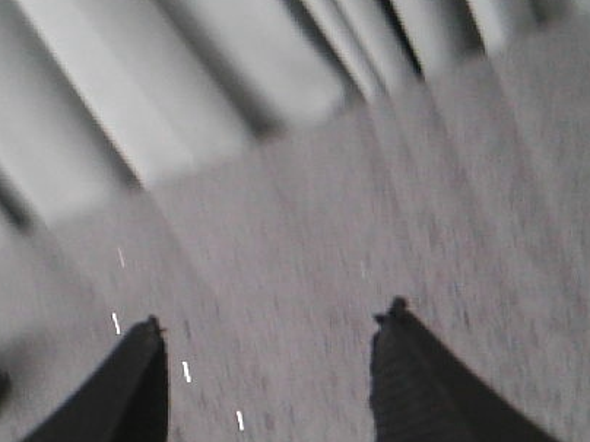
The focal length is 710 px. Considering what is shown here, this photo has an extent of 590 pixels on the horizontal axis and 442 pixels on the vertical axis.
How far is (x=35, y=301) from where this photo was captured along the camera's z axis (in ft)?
1.973

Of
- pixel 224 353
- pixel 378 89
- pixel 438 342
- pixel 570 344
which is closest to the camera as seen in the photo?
pixel 438 342

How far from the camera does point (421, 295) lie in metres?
0.388

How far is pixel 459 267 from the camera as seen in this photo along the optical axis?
0.392 meters

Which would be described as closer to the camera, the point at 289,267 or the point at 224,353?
the point at 224,353

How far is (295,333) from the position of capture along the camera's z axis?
41.0cm

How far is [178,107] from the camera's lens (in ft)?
2.191

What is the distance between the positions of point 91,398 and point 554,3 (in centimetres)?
64.4

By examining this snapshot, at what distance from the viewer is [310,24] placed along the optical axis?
0.648 meters

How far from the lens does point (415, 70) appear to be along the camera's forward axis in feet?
2.152

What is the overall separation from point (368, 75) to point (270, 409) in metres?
0.380

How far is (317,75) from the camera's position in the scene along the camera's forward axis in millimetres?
673

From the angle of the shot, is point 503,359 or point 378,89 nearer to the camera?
point 503,359

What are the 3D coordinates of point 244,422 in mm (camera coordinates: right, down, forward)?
(-26, 102, 371)

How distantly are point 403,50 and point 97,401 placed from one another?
604 mm

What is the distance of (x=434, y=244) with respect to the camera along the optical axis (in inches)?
16.51

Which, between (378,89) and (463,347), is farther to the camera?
(378,89)

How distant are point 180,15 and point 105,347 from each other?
33.1 centimetres

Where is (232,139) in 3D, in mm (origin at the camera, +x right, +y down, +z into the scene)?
(-61, -81, 701)

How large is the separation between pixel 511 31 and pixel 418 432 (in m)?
0.601

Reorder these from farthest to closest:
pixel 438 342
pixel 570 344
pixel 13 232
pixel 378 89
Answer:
pixel 13 232 > pixel 378 89 > pixel 570 344 > pixel 438 342

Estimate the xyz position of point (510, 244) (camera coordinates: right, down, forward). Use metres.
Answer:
(0.115, 0.012, 0.389)

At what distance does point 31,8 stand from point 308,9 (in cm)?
25.0
